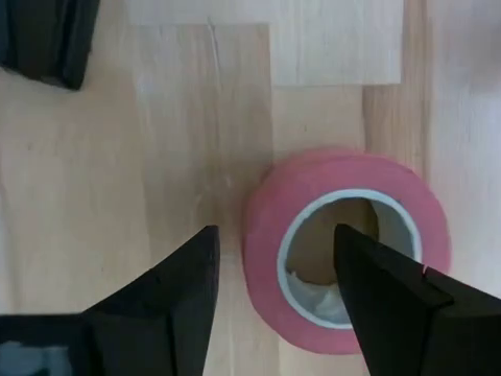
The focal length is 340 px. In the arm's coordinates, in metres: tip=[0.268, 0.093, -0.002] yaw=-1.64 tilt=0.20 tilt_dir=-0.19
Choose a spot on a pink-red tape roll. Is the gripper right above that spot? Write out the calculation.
Pink-red tape roll: pixel (271, 240)
Where the gripper would land: (284, 243)
Offset right in the image: about -0.004 m
Offset up in the image: about 0.004 m
Image right, in the arm's axes = (cos(yaw), sin(yaw)) = (cos(-1.64), sin(-1.64)) = (-0.069, -0.998)
Image up, in the arm's axes = (-sin(yaw), cos(yaw)) = (0.998, -0.069)
Move = offset right * image right + offset up * image up = -0.004 * (-0.069, -0.998) + 0.004 * (0.998, -0.069) = (0.004, 0.004) m
Target = tip + move = (0.268, 0.093) + (0.004, 0.004) = (0.272, 0.097) m
Length of the move = sqrt(0.004^2 + 0.004^2) = 0.006 m
Lined up (within 0.02 m)? 0.006 < 0.02, so yes
